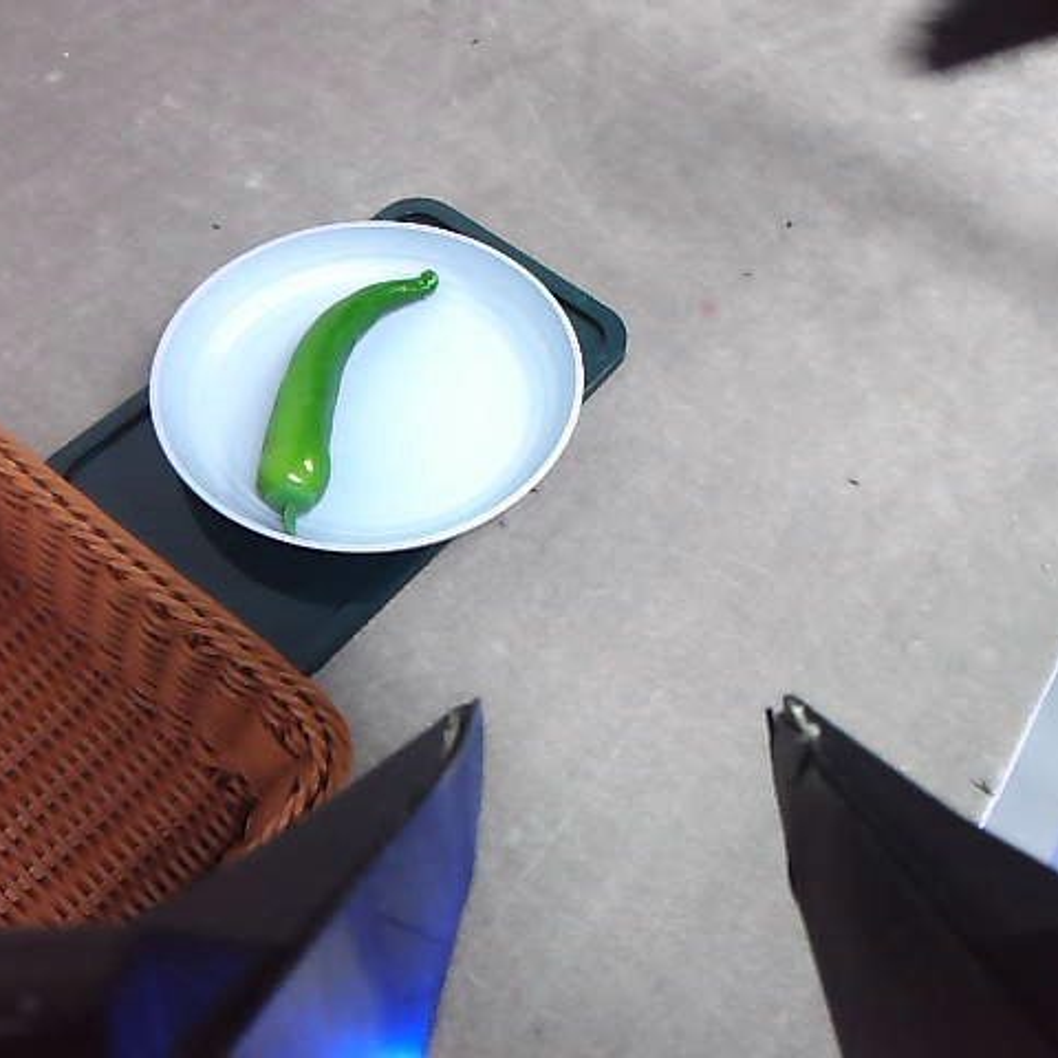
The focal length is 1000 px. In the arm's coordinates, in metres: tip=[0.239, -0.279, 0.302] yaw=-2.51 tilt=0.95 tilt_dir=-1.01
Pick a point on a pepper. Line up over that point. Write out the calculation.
Pepper: pixel (294, 472)
Going straight down, the gripper lands at: (565, 1033)
Offset right in the image ≈ -0.128 m
Offset up in the image ≈ 0.216 m
Image right, in the arm's axes = (cos(yaw), sin(yaw)) = (cos(-2.51), sin(-2.51)) = (-0.807, -0.590)
Image up, in the arm's axes = (-sin(yaw), cos(yaw)) = (0.590, -0.807)
Move = offset right × image right + offset up × image up = -0.128 × (-0.807, -0.590) + 0.216 × (0.590, -0.807) = (0.231, -0.099) m
New position = tip + move = (0.239, -0.279) + (0.231, -0.099) = (0.470, -0.378) m
Distance to move = √(0.231² + (-0.099)²) = 0.251 m
Lined up already (within 0.02 m)? 0.251 ≥ 0.02, so no
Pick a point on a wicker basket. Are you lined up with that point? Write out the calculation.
Wicker basket: pixel (113, 739)
Going straight down, the gripper lands at: (565, 1033)
Offset right in the image ≈ -0.181 m
Offset up in the image ≈ 0.100 m
Image right, in the arm's axes = (cos(yaw), sin(yaw)) = (cos(-2.51), sin(-2.51)) = (-0.807, -0.590)
Image up, in the arm's axes = (-sin(yaw), cos(yaw)) = (0.590, -0.807)
Move = offset right × image right + offset up × image up = -0.181 × (-0.807, -0.590) + 0.100 × (0.590, -0.807) = (0.205, 0.026) m
New position = tip + move = (0.239, -0.279) + (0.205, 0.026) = (0.444, -0.253) m
Distance to move = √(0.205² + 0.026²) = 0.207 m
Lined up (within 0.02 m)? 0.207 ≥ 0.02, so no
